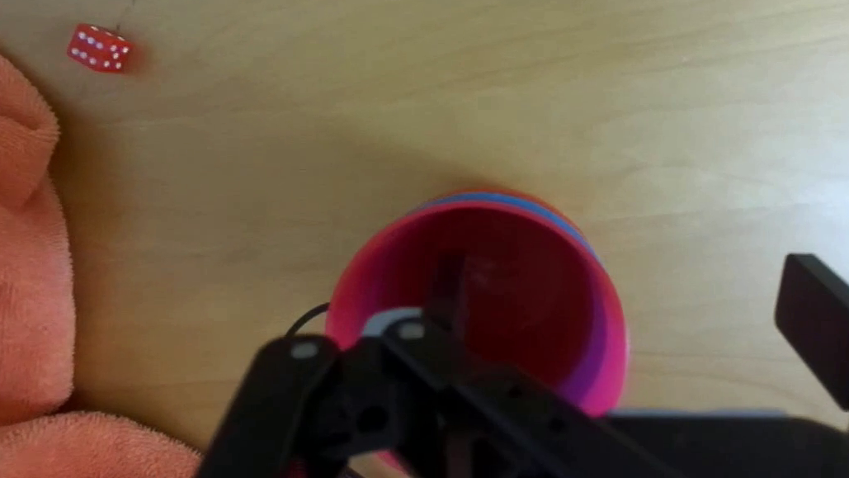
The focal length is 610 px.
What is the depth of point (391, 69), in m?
0.262
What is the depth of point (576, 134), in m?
0.262
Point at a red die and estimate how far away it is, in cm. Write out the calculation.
Pixel: (100, 48)
Edges: (91, 70), (107, 30)
Apparent size = sqrt((107 - 91)**2 + (70 - 30)**2) = 43 px
Real size ~ 1.8 cm
Depth = focal length * real size / apparent size = 610 * 1.8 / 43 = 25.5 cm
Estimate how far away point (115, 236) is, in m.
0.279
